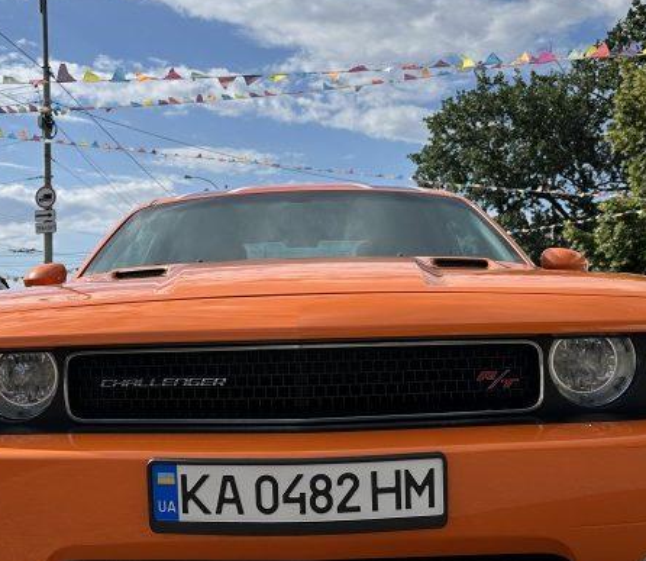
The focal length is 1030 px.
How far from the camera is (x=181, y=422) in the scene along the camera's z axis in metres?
2.13

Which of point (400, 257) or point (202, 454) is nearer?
point (202, 454)

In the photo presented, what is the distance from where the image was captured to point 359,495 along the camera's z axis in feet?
6.60

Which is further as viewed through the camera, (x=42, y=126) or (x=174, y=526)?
(x=42, y=126)

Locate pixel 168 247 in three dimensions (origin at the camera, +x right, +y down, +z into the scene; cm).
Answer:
(-55, -12, 366)

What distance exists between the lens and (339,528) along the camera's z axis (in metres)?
2.00

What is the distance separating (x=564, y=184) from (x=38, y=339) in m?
44.6

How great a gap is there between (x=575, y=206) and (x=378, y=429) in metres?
44.0

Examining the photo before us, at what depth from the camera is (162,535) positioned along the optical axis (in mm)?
2015

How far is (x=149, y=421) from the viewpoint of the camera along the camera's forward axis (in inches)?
84.3

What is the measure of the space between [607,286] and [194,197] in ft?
6.69

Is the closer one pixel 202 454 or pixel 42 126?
pixel 202 454

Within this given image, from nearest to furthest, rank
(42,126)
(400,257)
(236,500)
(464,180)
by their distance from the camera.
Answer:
(236,500) < (400,257) < (42,126) < (464,180)

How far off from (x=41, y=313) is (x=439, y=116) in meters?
44.5

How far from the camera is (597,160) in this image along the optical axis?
44.7 meters

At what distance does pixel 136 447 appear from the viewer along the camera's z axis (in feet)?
6.78

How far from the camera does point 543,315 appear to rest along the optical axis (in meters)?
2.20

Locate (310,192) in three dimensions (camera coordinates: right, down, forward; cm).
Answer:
(-5, -34, 392)

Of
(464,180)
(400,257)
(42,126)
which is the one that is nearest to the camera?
(400,257)

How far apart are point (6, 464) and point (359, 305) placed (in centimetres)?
80

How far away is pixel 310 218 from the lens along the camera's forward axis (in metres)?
3.77

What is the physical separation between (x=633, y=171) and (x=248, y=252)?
73.1 feet

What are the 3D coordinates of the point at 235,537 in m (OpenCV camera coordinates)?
(-0.17, 0.50, 2.00)
